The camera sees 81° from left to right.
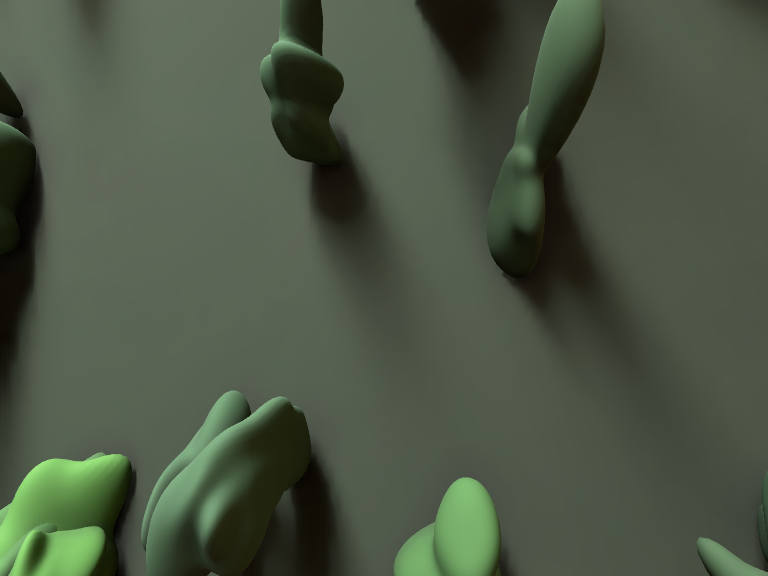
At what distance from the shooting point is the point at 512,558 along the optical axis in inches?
19.71

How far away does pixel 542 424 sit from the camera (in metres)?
0.506

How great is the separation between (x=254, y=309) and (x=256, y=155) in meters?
0.196

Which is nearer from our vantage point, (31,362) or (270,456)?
(270,456)

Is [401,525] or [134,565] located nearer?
[401,525]

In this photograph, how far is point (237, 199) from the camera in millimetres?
573

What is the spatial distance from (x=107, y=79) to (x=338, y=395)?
52.6cm

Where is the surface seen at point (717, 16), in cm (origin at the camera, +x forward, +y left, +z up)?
(51.1, -37.9, 30.8)

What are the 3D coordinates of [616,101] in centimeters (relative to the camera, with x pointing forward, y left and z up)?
(51.9, -26.8, 21.5)

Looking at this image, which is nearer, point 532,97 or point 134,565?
point 532,97

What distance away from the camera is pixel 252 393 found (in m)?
0.553

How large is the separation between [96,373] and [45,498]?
0.488 feet

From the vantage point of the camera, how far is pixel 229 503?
34.2cm

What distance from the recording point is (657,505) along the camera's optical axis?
1.591 ft

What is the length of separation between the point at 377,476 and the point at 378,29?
1.790 ft

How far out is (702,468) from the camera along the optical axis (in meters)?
0.482

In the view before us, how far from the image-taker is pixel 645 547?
1.587 feet

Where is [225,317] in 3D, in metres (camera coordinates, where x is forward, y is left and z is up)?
(0.564, 0.199, -0.037)

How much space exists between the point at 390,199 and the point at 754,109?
1.365 feet

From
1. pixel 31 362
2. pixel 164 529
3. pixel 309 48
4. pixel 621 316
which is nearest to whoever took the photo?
pixel 164 529

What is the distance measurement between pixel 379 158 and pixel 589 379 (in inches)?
13.98

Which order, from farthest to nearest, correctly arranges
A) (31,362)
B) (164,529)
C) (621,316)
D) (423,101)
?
(31,362)
(423,101)
(621,316)
(164,529)

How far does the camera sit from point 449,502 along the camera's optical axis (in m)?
0.446
